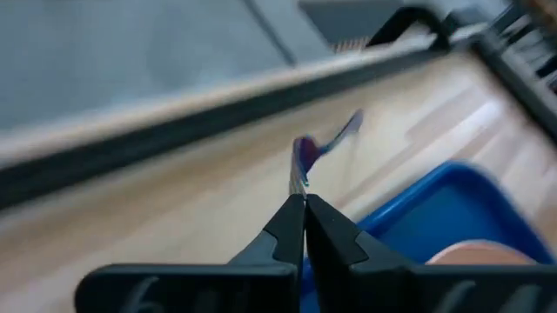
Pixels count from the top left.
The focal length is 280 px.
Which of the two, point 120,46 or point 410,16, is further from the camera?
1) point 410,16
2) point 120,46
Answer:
2)
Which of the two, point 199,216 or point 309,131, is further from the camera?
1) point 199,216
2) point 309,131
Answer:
2)
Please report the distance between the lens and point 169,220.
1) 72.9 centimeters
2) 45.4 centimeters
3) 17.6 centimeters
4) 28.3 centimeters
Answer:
3)
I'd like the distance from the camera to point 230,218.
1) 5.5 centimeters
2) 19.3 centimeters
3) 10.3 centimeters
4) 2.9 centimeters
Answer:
2)
